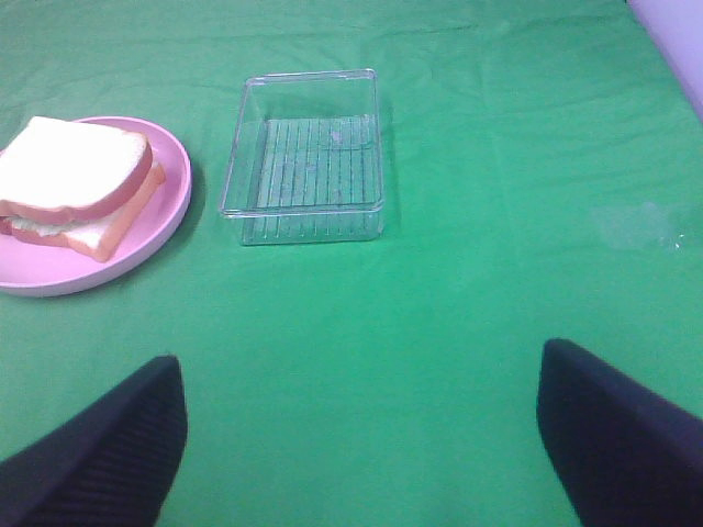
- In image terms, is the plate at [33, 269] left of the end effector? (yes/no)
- Yes
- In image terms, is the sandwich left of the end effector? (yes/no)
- Yes
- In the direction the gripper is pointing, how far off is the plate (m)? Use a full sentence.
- The approach-axis offset between the TCP and the plate is 0.308 metres.
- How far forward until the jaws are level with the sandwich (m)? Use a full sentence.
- The gripper's remaining advance to be level with the sandwich is 0.350 metres.
